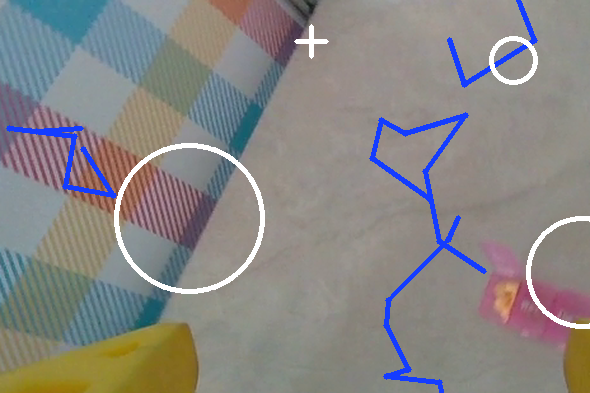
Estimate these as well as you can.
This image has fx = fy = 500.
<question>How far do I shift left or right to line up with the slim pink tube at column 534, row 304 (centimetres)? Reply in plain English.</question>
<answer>Something like 12.4 centimetres right.</answer>
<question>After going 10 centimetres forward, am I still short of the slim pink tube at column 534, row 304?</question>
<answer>yes</answer>
